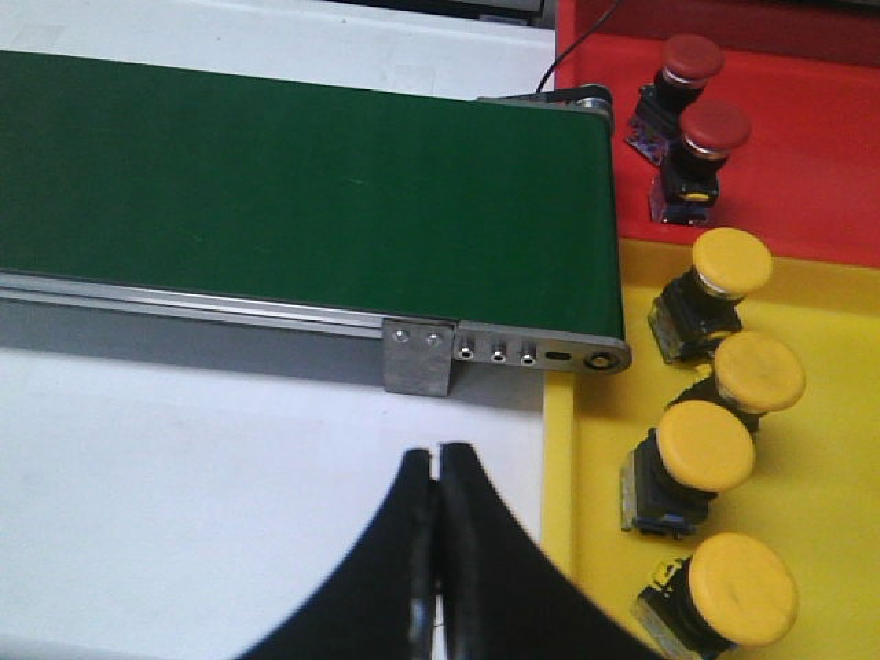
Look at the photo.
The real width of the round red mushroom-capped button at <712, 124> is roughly 0.037m.
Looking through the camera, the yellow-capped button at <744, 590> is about 0.240m away.
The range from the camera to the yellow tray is 0.339m.
